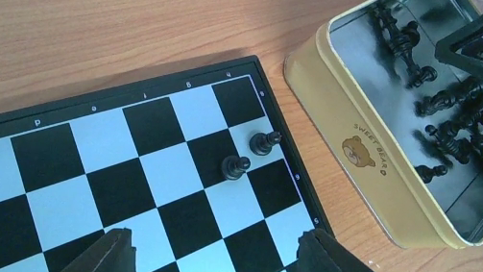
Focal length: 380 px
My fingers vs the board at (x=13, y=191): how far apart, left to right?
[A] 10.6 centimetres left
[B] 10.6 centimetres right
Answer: A
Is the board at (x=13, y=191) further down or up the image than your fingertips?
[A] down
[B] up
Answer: B
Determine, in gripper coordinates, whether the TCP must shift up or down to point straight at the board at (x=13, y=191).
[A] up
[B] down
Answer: B
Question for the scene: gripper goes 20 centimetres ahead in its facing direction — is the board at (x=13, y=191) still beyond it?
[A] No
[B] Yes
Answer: A
